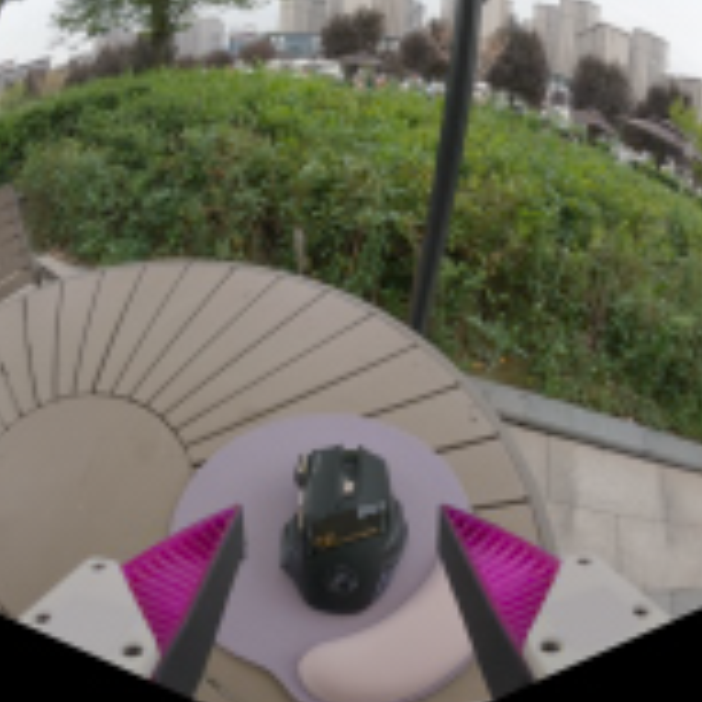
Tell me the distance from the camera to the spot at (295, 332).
Around 45.3 centimeters
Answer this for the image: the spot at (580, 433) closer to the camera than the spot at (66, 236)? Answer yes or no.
Yes
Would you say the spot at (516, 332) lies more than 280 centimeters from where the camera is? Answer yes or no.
No
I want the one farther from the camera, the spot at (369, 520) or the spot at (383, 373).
The spot at (383, 373)
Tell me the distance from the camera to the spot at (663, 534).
Around 107.0 centimeters
